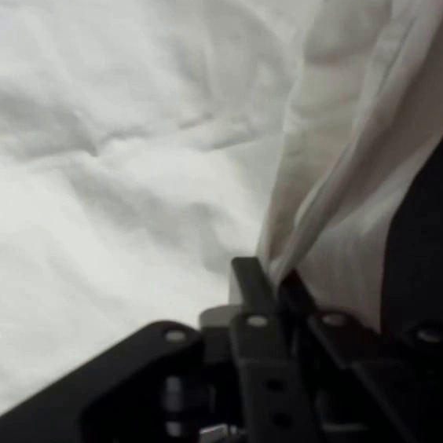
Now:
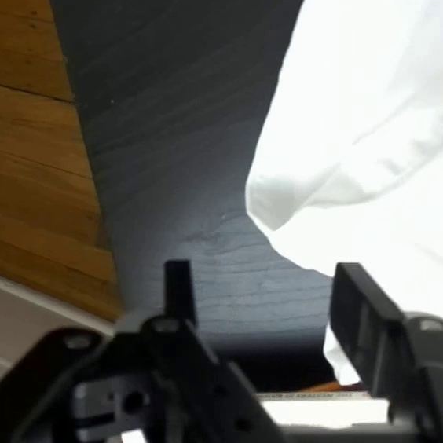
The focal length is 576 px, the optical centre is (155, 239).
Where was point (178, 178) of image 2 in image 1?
out of view
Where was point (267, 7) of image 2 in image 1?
out of view
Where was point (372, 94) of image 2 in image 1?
out of view
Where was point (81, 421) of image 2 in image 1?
on the gripper
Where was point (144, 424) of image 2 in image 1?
on the gripper
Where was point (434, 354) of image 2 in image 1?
on the gripper
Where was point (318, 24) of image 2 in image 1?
out of view
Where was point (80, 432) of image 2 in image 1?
on the gripper
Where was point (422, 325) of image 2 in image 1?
on the gripper
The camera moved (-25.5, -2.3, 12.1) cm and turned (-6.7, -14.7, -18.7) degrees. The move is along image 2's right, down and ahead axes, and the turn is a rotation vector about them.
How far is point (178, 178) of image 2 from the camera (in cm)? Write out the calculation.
Same point in image 1: out of view, so can't triangulate
Depth: about 28.9 cm
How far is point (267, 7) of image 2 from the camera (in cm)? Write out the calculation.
Same point in image 1: out of view, so can't triangulate
Depth: about 24.6 cm
